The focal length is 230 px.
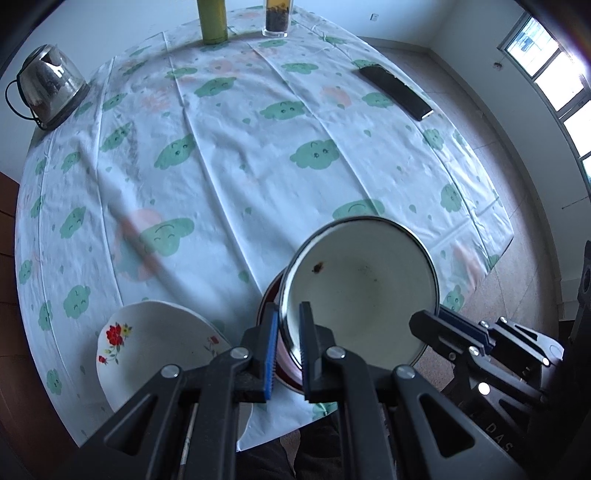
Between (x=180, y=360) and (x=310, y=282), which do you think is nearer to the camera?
(x=310, y=282)

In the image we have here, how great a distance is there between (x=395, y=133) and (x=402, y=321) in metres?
0.30

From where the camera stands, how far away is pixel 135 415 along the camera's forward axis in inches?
1.70

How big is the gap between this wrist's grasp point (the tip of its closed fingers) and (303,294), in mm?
28

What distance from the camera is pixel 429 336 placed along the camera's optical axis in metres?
0.11

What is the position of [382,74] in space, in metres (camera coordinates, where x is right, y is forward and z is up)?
(0.190, 0.325, 0.363)

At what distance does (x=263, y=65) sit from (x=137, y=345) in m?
0.47

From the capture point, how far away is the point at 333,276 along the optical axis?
16.3cm

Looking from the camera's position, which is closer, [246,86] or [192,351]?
[192,351]

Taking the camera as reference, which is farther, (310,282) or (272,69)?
(272,69)

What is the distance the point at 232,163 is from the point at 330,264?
7.35 inches

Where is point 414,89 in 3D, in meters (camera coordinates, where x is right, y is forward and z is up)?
(0.272, 0.338, 0.352)

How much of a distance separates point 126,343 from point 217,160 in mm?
244

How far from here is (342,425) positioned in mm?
52

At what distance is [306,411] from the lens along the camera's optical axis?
21.0cm

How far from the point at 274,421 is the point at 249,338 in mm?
192

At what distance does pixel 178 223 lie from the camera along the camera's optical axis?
241mm

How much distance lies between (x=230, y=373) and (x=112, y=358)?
0.21 m

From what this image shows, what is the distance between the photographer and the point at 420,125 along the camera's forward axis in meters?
0.31

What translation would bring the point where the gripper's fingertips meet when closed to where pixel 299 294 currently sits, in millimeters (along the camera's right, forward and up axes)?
(7, 22, 6)

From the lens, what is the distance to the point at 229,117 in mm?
278

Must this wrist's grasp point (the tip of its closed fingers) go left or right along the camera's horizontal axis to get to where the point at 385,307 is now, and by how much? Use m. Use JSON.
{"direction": "right", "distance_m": 0.072}

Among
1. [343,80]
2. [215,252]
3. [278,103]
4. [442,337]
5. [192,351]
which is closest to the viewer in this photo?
[442,337]

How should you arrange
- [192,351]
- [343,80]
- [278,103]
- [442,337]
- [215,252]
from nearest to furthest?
[442,337]
[192,351]
[215,252]
[278,103]
[343,80]

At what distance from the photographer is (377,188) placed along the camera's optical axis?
0.896 ft

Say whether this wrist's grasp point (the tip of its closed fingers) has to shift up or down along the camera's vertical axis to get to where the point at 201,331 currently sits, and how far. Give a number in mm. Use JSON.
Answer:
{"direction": "down", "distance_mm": 37}

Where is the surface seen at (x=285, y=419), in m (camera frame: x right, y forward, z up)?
(-0.004, 0.206, -0.190)
